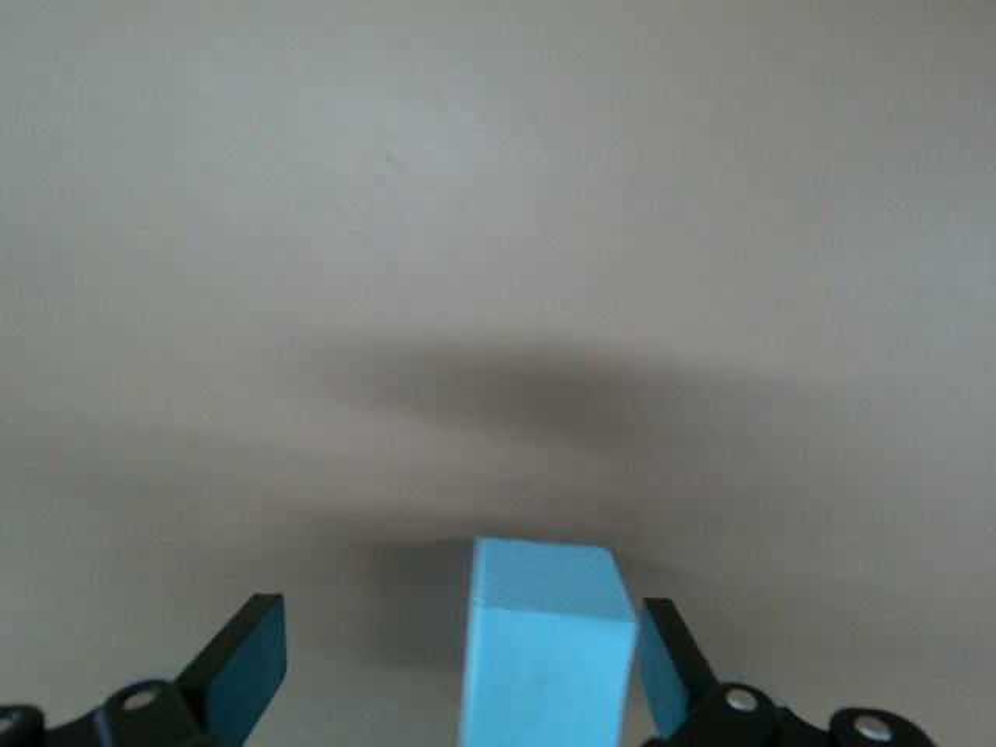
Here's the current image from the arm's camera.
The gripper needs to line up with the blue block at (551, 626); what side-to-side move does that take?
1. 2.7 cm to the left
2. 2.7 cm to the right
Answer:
2. 2.7 cm to the right
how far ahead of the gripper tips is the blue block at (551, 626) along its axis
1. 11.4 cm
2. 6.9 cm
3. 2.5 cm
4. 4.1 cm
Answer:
4. 4.1 cm
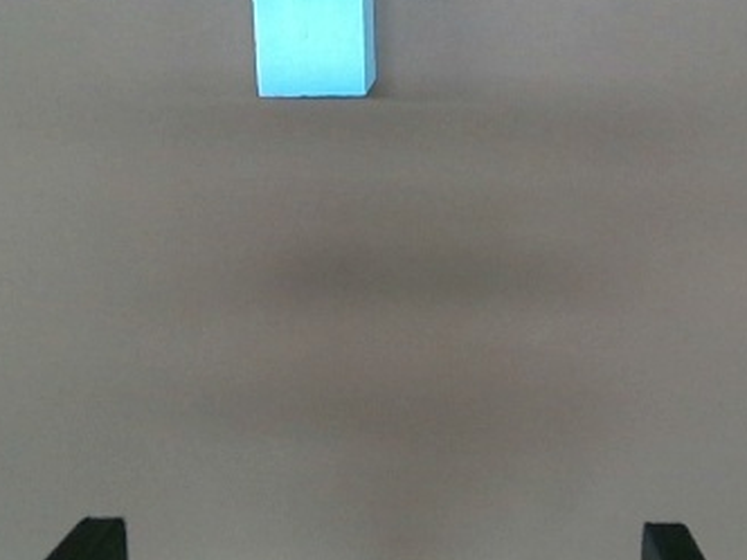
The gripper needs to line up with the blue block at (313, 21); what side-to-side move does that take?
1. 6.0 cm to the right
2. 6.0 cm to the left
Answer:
2. 6.0 cm to the left
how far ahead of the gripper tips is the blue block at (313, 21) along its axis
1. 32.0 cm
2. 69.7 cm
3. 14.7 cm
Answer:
1. 32.0 cm
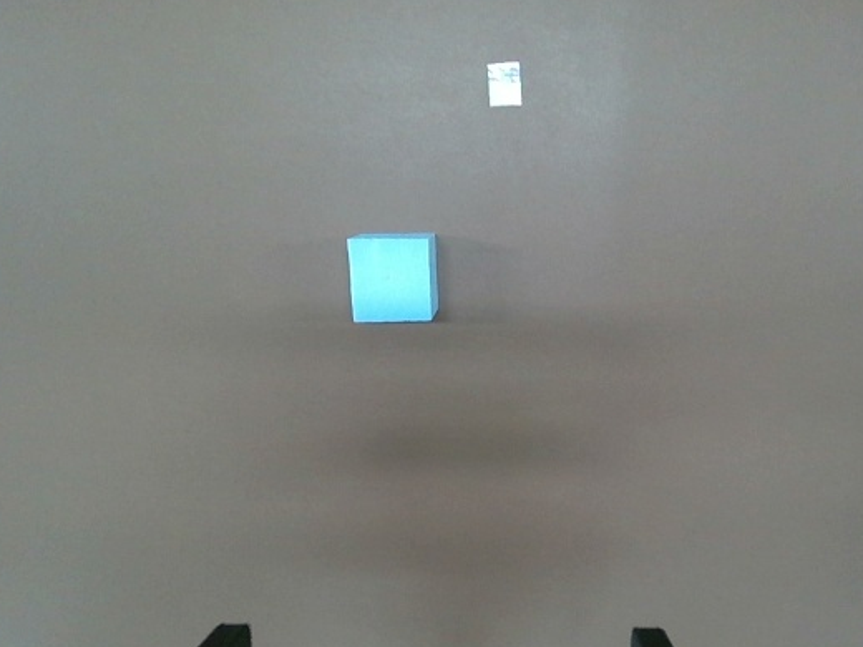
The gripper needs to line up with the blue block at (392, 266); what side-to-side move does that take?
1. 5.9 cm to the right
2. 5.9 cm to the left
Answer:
2. 5.9 cm to the left
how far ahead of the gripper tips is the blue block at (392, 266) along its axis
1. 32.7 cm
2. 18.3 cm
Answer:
1. 32.7 cm
